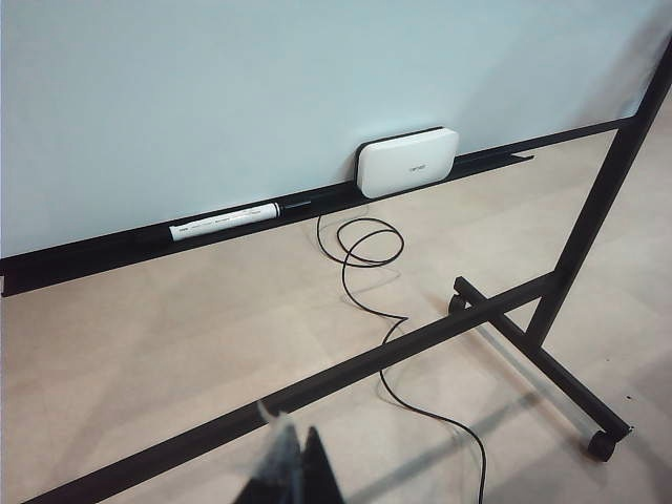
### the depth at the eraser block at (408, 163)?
Close to 53.0 cm.

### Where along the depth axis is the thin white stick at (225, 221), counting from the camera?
I'd estimate 46.6 cm.

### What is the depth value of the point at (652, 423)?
Roughly 111.0 cm.

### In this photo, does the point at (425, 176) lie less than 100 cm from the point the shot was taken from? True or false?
True.

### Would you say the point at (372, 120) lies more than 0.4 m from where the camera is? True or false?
True.

